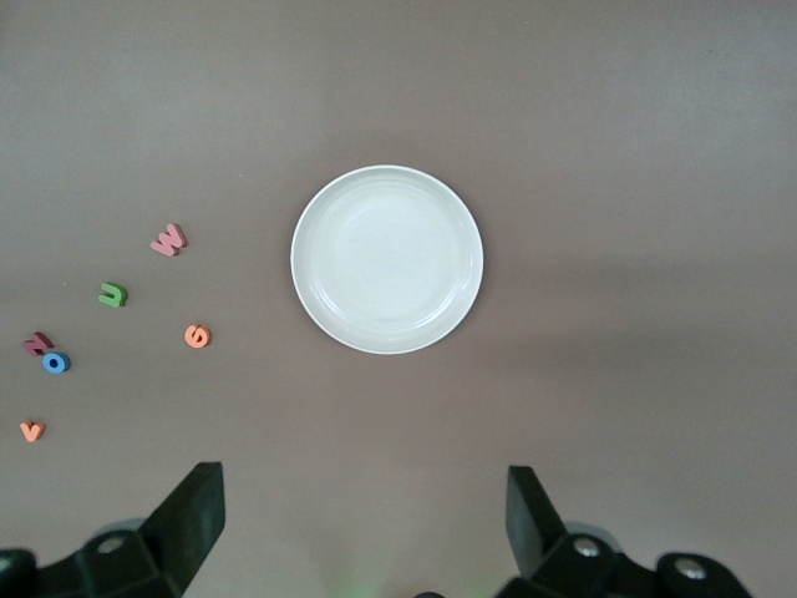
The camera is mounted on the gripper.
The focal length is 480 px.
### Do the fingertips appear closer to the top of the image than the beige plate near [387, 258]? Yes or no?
No.

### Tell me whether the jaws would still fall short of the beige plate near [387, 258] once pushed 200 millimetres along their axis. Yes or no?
Yes.

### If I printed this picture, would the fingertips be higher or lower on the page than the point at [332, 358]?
Lower.

